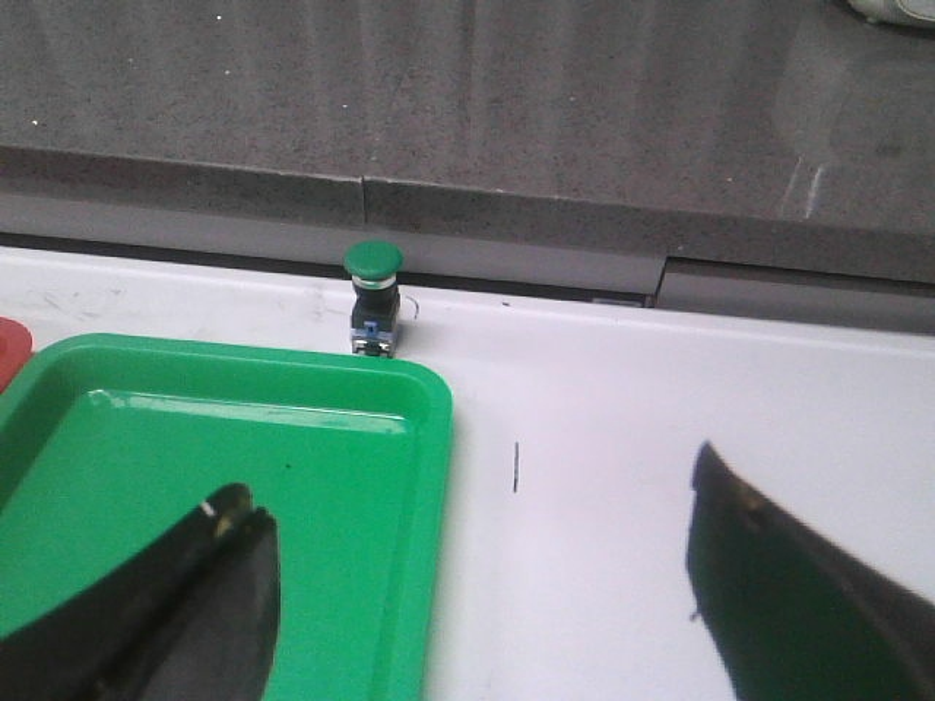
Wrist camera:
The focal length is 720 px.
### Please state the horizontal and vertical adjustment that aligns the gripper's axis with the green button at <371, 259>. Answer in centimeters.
6.5 centimeters to the left, 4.8 centimeters down

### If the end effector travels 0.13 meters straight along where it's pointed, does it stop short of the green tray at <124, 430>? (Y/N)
Y

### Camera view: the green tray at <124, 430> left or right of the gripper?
left

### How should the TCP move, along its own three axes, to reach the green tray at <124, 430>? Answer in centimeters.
21.2 centimeters to the left, 14.0 centimeters down, 29.5 centimeters forward

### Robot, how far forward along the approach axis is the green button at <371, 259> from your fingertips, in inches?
14.1 inches

